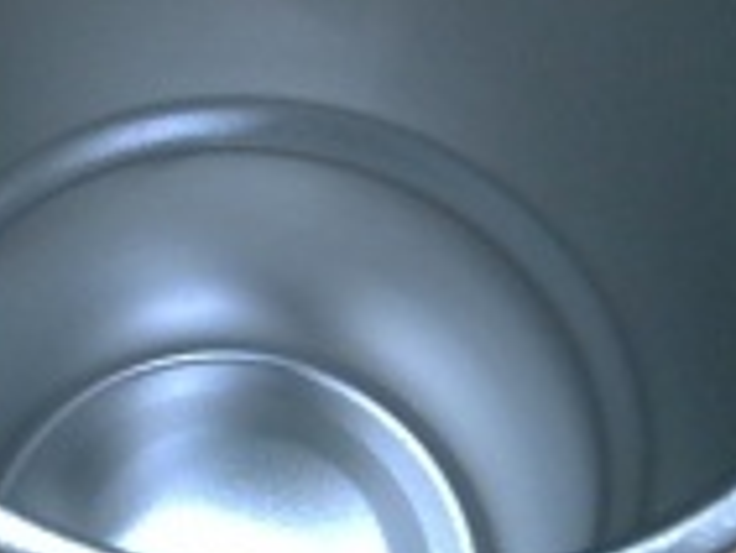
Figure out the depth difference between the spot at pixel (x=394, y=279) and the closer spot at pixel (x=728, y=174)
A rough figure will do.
Around 36 mm
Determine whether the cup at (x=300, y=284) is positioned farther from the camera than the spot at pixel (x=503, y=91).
Yes
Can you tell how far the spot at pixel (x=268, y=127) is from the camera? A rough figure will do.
Around 130 mm
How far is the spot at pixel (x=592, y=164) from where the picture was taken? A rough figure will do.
Around 113 mm
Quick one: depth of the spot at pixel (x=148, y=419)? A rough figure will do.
Around 137 mm
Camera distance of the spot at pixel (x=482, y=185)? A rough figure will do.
Around 126 mm
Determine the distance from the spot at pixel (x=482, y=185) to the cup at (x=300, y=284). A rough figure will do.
Around 27 mm
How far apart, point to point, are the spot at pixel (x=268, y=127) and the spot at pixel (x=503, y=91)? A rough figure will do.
Around 27 mm
